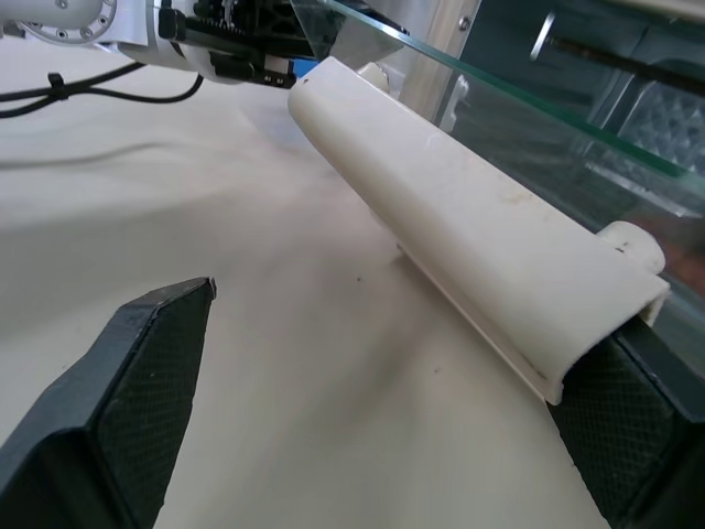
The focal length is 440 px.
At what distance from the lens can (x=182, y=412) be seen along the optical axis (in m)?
0.079

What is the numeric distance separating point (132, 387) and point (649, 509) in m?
0.077

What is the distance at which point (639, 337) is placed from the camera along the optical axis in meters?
0.066

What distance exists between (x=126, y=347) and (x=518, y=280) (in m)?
0.065

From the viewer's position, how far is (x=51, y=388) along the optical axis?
0.061 metres

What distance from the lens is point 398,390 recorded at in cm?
21.4

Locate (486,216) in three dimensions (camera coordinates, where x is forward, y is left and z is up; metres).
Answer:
(0.085, -0.027, 0.009)

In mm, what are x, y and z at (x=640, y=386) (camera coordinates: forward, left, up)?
(62, -42, -18)

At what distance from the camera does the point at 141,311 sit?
0.074 metres

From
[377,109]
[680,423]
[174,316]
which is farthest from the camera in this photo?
[377,109]

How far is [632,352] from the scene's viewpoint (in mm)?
64

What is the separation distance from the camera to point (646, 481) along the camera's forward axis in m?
0.061

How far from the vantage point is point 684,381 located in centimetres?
6.0

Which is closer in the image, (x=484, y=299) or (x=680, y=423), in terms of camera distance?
(x=680, y=423)

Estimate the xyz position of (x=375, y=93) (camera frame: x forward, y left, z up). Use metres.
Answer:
(0.111, -0.007, 0.044)

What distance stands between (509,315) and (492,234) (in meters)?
0.016

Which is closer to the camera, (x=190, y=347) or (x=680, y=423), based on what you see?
(x=680, y=423)

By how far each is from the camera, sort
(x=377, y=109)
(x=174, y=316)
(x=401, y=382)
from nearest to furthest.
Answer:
1. (x=174, y=316)
2. (x=377, y=109)
3. (x=401, y=382)

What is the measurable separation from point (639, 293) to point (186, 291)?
79mm

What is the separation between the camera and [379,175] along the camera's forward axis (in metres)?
0.102

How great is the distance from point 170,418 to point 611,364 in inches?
2.86

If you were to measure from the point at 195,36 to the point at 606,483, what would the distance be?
265mm

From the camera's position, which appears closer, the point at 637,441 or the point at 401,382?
the point at 637,441
